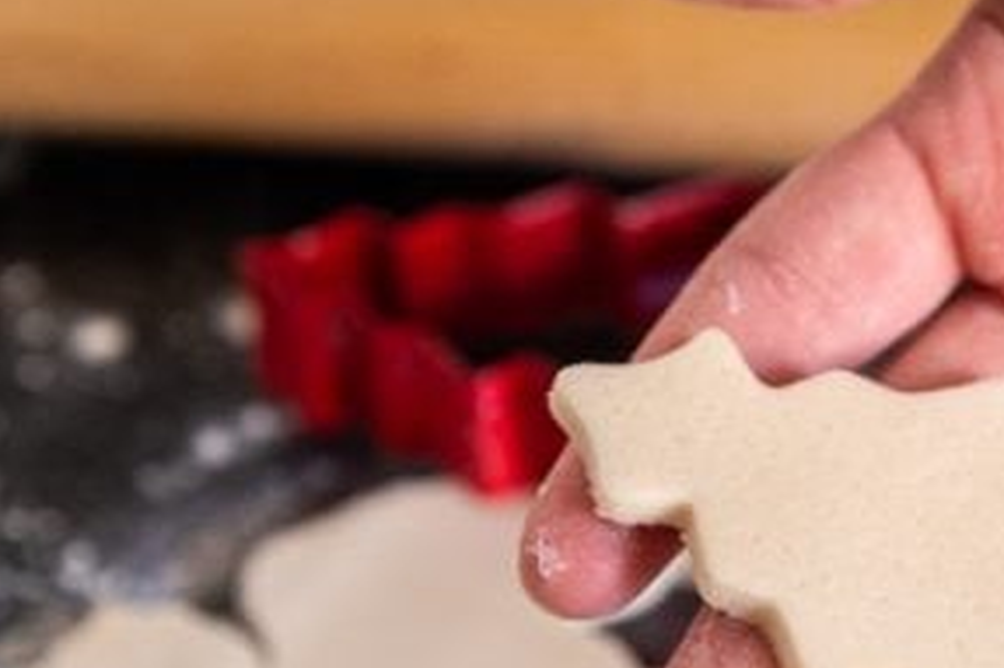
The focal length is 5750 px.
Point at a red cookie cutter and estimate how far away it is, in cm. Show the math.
Position in the image: (463, 302)
Endpoints: (260, 375), (753, 201)
Size in the image = sqrt((753 - 260)^2 + (375 - 201)^2) = 523 px
Physical size: about 7.0 cm
Depth = focal length * physical size / size in the image = 5750 * 7.0 / 523 = 77.0 cm
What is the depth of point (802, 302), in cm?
64.6
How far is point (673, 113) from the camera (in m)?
0.781
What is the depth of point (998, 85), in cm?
66.4
